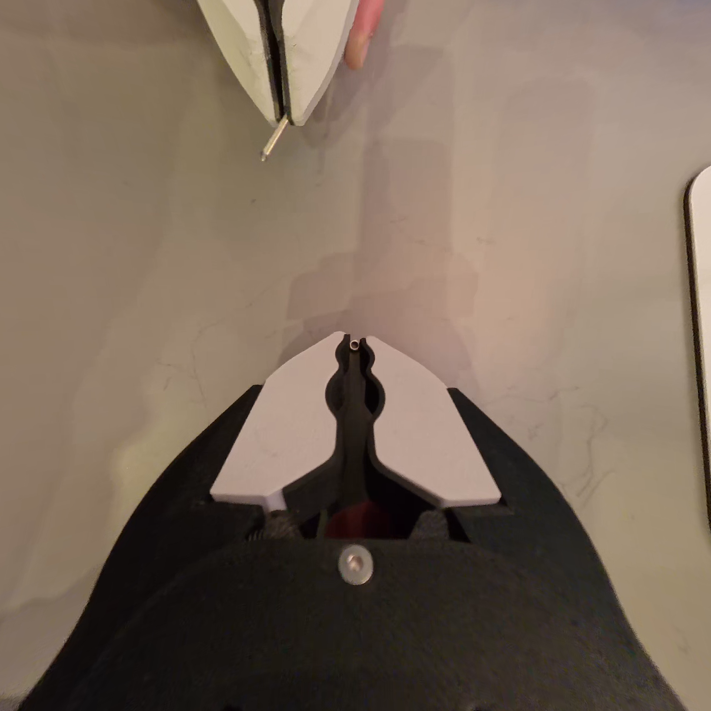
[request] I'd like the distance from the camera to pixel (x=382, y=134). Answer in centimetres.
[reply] About 16.9 cm.
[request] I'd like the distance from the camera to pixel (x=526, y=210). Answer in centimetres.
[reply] About 16.6 cm.
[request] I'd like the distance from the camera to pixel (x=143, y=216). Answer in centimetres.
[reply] About 15.2 cm.
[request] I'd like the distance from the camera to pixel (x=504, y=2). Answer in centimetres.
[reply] About 18.9 cm.
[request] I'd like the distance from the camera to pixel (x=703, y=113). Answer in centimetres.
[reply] About 18.4 cm.
